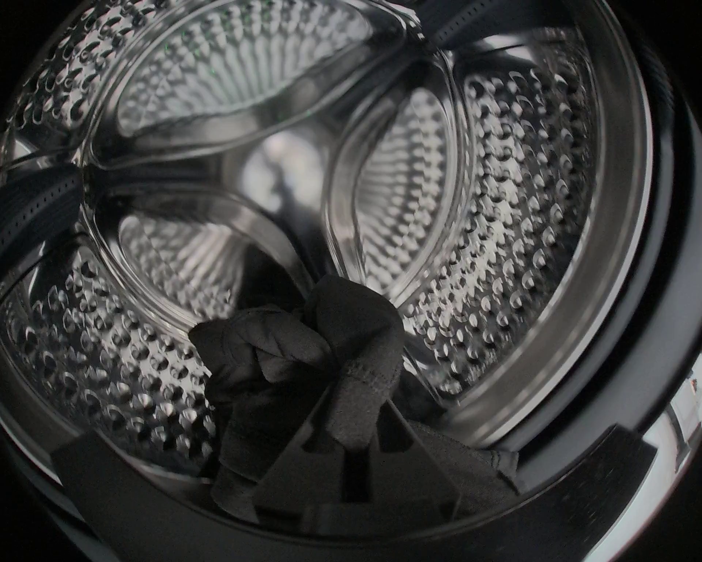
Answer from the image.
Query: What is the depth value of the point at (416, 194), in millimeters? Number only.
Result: 232
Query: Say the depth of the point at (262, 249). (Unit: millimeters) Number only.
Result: 188
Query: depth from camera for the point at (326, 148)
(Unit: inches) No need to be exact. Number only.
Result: 6
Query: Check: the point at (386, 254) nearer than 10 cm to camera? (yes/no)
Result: No.
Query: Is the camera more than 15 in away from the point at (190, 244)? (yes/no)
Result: No.
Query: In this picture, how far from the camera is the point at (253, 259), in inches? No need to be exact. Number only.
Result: 8
